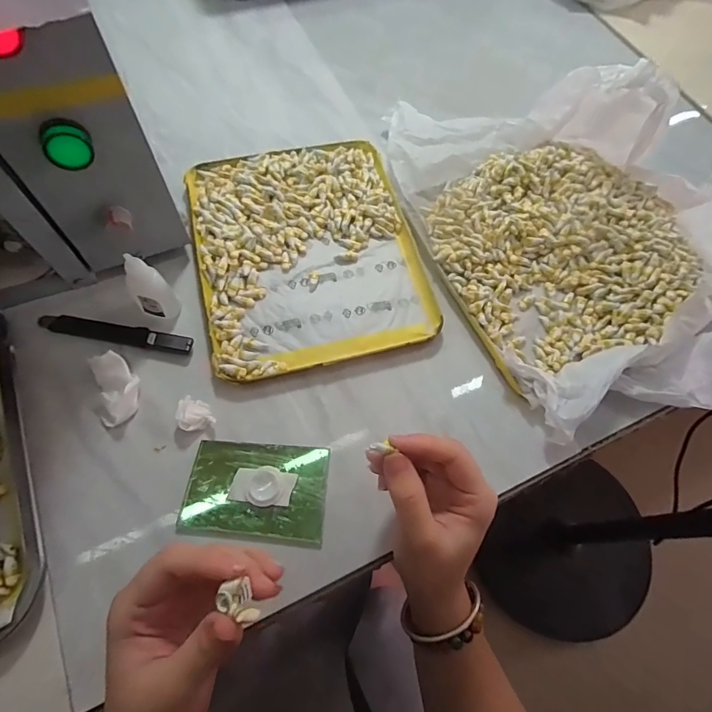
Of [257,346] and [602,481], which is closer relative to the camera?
[257,346]

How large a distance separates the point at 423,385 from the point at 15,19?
1.098 feet

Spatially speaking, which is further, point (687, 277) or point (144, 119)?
point (144, 119)

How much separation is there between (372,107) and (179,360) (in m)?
0.374

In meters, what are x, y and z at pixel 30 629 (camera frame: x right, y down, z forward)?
(-0.211, 0.177, 0.281)

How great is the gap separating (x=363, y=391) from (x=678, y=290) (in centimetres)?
30.6

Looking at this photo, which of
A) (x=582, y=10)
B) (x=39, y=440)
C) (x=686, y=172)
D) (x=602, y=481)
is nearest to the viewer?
(x=39, y=440)

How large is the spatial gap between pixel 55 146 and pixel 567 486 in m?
1.192

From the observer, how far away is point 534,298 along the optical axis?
0.413 meters

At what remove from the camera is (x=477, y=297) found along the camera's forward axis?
391 millimetres

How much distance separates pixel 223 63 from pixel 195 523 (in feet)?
1.733

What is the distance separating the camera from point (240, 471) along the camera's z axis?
12.97 inches

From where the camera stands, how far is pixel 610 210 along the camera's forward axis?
42.3 cm

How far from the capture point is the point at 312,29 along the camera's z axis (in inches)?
22.45

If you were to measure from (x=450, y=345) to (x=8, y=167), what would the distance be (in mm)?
347

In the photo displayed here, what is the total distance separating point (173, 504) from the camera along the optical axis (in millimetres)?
325

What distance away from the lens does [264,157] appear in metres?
0.447

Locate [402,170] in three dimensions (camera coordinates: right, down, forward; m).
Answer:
(0.048, -0.190, 0.444)

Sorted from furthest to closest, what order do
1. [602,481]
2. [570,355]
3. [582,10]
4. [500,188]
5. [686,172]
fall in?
[602,481] → [582,10] → [686,172] → [500,188] → [570,355]

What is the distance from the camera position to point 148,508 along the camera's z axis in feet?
1.061

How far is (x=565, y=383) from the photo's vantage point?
35.8cm

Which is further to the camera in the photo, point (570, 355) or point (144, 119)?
point (144, 119)

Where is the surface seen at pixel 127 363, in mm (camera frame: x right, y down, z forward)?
(-188, 6, 358)
